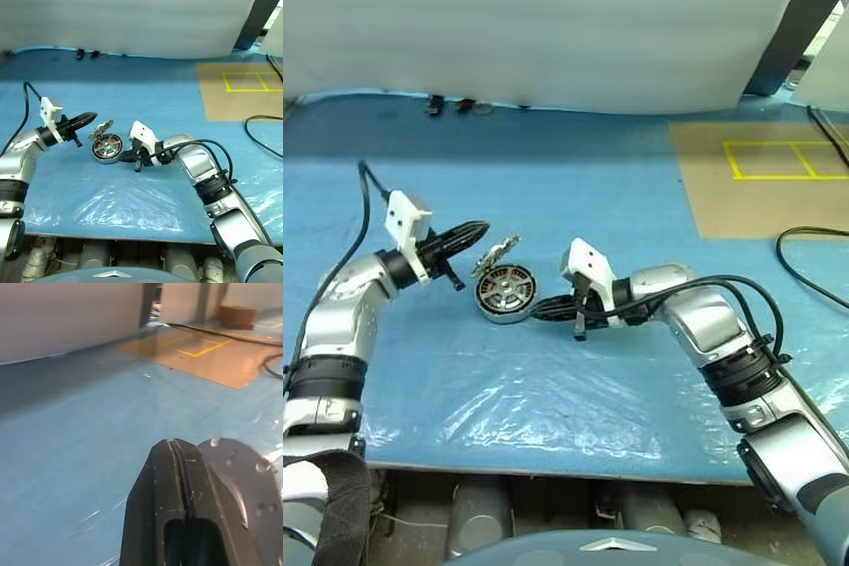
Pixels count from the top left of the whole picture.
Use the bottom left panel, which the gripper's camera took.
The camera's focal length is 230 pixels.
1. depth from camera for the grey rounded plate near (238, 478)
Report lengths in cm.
About 11cm
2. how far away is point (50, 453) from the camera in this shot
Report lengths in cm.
About 26cm
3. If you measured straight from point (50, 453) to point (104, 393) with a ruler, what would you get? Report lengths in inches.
About 6in
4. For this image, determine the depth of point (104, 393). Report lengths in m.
About 0.38m
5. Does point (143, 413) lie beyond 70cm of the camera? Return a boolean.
False
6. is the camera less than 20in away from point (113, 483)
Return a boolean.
True
